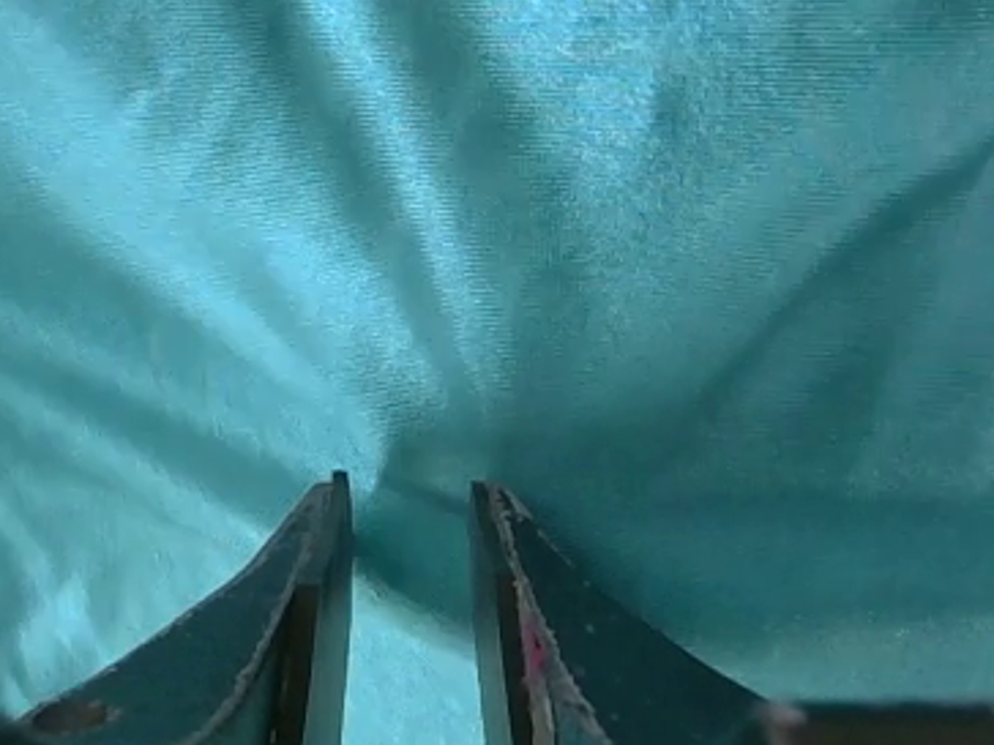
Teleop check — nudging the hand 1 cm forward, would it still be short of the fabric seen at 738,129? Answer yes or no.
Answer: yes
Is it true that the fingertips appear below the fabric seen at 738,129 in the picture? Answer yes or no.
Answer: yes
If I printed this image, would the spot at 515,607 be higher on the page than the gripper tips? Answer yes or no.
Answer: no
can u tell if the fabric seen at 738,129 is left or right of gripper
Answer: right
